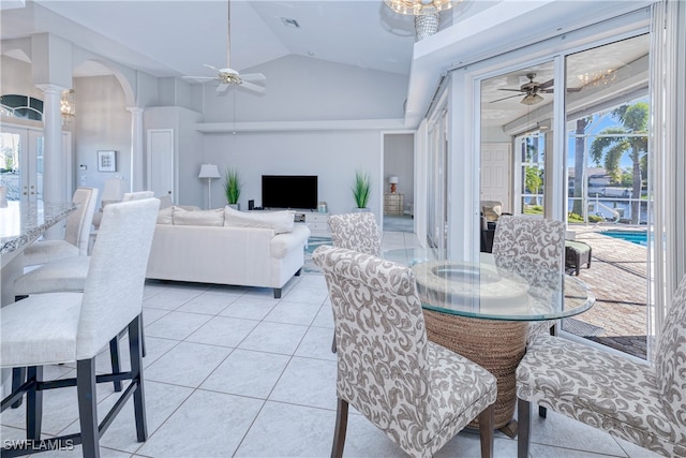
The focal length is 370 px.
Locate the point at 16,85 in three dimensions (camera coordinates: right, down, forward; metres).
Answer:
(-6.03, -2.65, 6.79)

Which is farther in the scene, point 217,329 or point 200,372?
point 217,329

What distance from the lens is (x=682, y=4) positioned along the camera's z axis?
6.70 feet

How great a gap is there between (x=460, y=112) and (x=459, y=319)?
2772 millimetres

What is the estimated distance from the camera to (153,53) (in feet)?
20.5

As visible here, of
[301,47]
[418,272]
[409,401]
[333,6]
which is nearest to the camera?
[409,401]

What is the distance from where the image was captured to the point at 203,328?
286 centimetres

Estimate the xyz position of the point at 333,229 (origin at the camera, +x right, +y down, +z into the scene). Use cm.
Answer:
(-6, 0, 259)

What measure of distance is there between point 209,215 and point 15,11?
360cm

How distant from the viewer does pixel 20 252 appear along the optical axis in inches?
78.3

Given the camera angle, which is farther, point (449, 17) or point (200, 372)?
point (449, 17)

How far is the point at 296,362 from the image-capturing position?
234 centimetres

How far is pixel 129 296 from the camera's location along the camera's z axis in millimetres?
1452

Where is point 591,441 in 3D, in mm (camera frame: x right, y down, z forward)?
(1114, 953, 1651)

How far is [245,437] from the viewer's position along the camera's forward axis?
1646 millimetres

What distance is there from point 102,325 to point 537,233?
7.96 feet

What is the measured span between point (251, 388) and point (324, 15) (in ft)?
17.3

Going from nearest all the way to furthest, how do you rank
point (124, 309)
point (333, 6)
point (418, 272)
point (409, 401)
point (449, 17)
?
point (409, 401) → point (124, 309) → point (418, 272) → point (449, 17) → point (333, 6)

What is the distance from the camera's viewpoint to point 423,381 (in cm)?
106

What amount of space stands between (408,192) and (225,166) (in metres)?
6.35

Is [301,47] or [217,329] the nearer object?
[217,329]

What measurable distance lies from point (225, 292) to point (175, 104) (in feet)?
18.0

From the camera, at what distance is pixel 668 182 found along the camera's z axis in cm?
209
